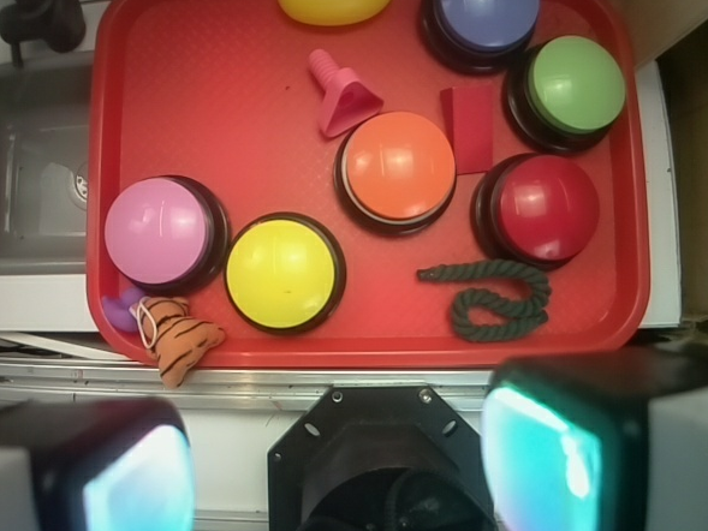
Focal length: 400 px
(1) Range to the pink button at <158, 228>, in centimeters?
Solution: 25.8cm
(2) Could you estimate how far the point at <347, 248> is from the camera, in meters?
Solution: 0.290m
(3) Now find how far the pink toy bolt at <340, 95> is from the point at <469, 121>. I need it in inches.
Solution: 3.7in
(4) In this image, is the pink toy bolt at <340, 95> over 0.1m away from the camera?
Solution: Yes
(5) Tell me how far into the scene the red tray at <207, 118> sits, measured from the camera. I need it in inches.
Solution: 11.5in
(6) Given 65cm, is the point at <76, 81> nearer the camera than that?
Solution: Yes
